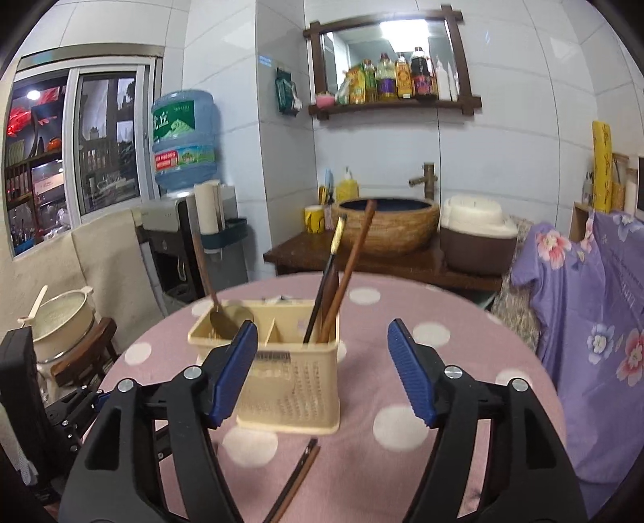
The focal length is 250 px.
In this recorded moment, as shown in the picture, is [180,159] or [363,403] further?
[180,159]

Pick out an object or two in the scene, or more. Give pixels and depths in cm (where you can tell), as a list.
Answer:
- pot (60,322)
- cream plastic utensil caddy (282,382): 20.9 cm
- spoon (226,318): 25.9 cm
- pink dotted round table (463,350): 34.6 cm
- basin stand (356,260): 21.9 cm
- purple floral cloth (596,322)

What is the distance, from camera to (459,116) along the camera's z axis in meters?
0.79

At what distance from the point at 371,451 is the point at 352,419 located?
0.06m

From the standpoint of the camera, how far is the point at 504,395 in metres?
0.06

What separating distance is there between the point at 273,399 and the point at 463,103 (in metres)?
1.08

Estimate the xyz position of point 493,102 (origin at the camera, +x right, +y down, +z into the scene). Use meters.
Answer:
(0.707, -0.651, 0.686)

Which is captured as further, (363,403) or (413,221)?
(413,221)

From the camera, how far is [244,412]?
24.4 cm

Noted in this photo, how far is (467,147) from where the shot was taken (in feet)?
2.70

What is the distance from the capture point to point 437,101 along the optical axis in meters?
0.74

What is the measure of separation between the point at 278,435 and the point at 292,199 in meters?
0.91

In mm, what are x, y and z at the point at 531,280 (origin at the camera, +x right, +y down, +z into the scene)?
(532, 52, 463)

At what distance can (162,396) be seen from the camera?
6.3 cm

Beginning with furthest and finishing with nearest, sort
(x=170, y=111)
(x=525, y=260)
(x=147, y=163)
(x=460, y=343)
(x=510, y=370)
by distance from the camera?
(x=147, y=163), (x=170, y=111), (x=525, y=260), (x=460, y=343), (x=510, y=370)

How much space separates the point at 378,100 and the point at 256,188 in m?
0.61

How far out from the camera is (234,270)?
98.1cm

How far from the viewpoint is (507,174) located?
0.78 metres
